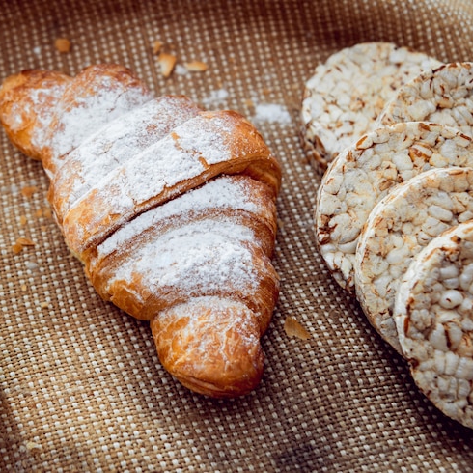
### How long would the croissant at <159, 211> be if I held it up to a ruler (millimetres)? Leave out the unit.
147

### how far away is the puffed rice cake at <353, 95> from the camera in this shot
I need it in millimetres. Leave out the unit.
541

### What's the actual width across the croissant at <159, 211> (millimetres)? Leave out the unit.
91

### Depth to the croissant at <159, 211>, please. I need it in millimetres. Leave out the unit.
473

